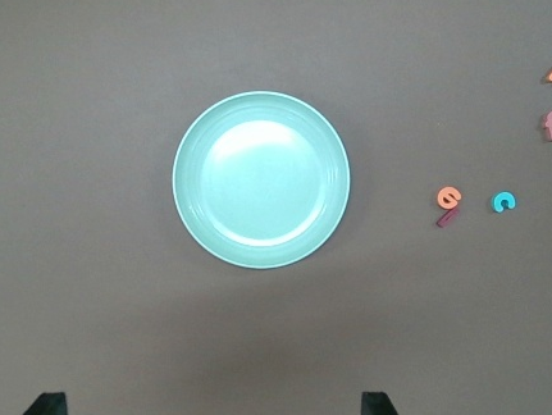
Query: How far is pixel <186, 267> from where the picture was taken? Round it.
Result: Depth: 58 cm.
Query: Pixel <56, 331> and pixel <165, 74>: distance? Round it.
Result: I get 33 cm.
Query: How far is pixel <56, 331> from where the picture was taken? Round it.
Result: 58 cm.
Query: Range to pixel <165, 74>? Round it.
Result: 57 cm from the camera.
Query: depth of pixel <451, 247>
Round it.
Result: Roughly 59 cm.
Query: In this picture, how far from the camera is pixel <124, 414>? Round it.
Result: Estimated at 59 cm.
